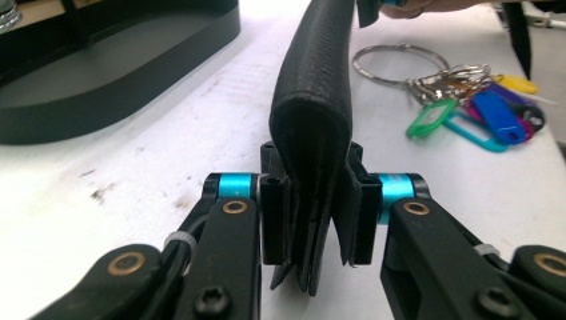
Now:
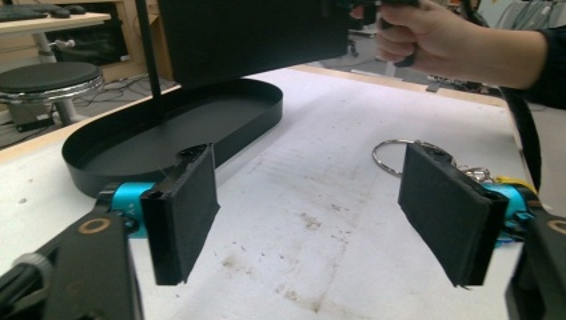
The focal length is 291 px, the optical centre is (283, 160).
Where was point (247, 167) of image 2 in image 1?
[201, 89]
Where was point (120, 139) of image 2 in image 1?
[30, 69]
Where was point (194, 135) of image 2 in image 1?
[130, 58]
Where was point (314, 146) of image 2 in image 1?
[282, 59]
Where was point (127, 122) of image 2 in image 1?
[35, 46]
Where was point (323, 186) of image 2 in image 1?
hidden
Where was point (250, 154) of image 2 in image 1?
[203, 74]
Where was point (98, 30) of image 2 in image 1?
out of view
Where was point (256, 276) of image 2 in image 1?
hidden
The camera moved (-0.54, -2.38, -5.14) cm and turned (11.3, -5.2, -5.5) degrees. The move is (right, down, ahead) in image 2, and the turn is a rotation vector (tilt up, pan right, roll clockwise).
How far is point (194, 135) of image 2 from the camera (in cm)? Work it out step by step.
In image 1: (130, 58)
Lens distortion: small
Corrected for the turn = (130, 58) rotated by (-11.3, 5.2, 5.5) degrees = (176, 110)
Shift in y = 110 − 135 = -25 px
Pixels from centre = 110 − 160 = -50 px
Depth = (focal length × move down − pixels from centre × move ahead) / shift = (291 × (-2.38) − (-50) × (-5.14)) / (-25) = (-692.58 − 257) / (-25) = -949.58 / (-25) = 38.0 cm
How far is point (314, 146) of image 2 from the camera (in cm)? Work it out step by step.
In image 1: (282, 59)
Lens distortion: small
Corrected for the turn = (282, 59) rotated by (-11.3, 5.2, 5.5) degrees = (315, 121)
Shift in y = 121 − 146 = -25 px
Pixels from centre = 121 − 160 = -39 px
Depth = (focal length × move down − pixels from centre × move ahead) / shift = (291 × (-2.38) − (-39) × (-5.14)) / (-25) = (-692.58 − 200.46) / (-25) = -893.04 / (-25) = 35.7 cm
